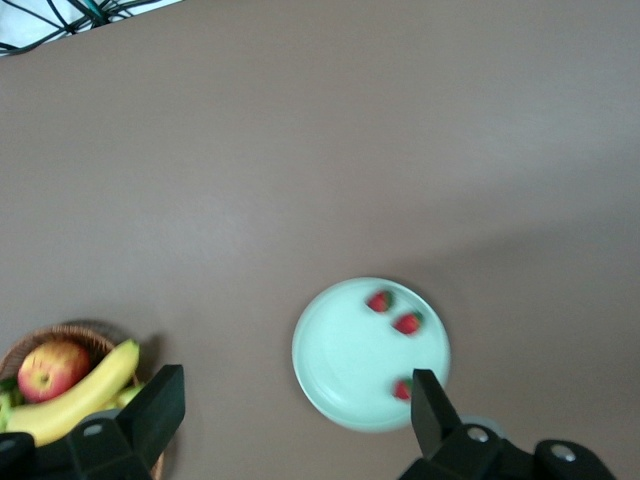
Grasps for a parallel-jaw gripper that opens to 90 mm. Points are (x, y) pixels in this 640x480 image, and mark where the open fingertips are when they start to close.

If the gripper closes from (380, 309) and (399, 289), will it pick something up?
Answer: No

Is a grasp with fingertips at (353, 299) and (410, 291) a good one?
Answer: No

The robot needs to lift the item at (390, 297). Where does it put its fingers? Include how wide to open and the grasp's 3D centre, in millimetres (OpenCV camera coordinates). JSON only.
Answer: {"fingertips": [[369, 322], [410, 276]], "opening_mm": 82, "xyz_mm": [89, 73, 515]}

